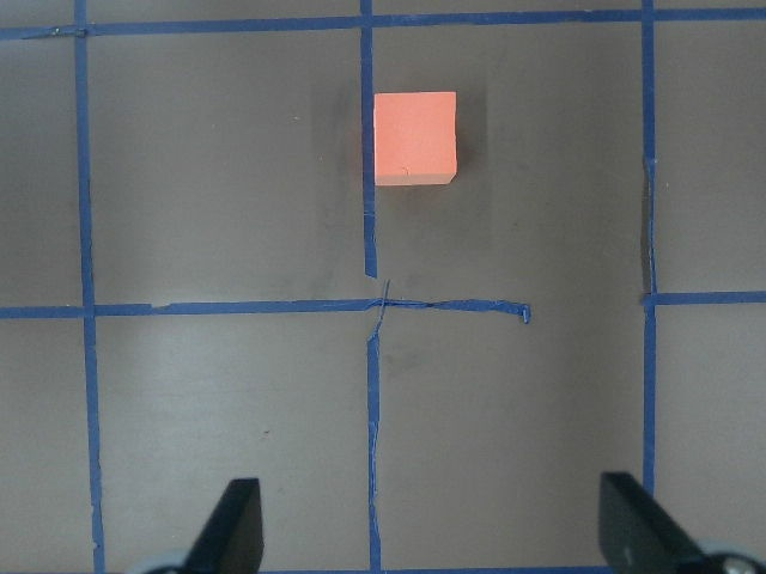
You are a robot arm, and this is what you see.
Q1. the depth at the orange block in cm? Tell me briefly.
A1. About 41.5 cm from the camera.

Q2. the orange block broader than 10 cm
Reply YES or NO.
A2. NO

